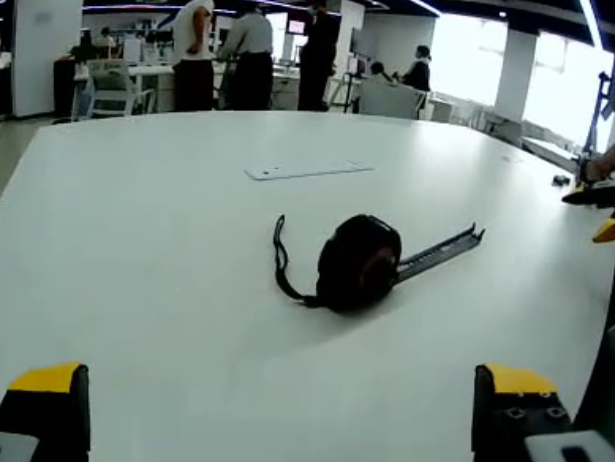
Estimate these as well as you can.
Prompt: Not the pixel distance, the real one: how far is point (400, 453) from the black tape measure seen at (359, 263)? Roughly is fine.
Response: Roughly 6 in

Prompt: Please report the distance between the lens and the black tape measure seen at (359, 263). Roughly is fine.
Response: Roughly 11 in

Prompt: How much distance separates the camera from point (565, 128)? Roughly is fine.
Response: Roughly 161 in

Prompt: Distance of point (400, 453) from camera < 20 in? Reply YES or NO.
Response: YES

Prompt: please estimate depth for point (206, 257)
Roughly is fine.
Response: Roughly 14 in

